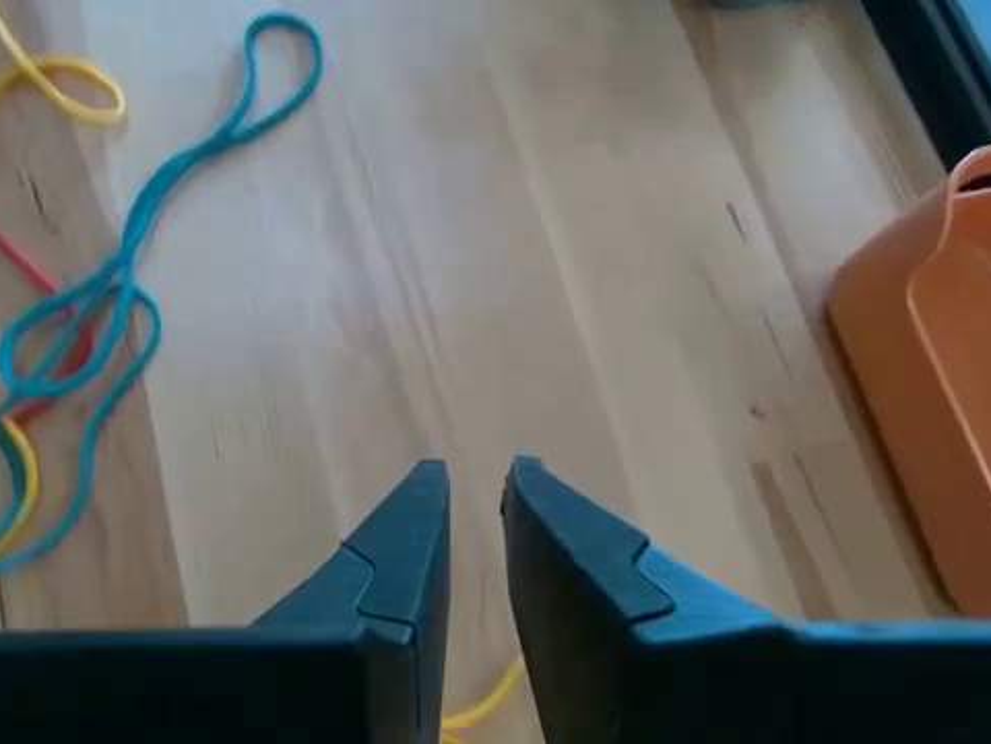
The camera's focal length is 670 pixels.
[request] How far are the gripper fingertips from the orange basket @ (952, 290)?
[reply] It's 23.9 cm.
